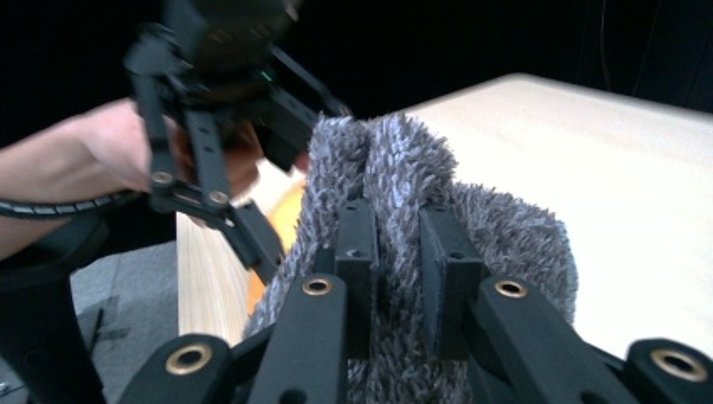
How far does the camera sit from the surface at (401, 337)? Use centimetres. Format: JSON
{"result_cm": 8.5}
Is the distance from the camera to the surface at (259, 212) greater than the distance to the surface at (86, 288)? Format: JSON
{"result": false}
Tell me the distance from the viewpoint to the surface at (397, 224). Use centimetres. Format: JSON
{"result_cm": 8.9}
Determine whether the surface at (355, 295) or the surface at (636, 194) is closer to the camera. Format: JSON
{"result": "surface at (355, 295)"}
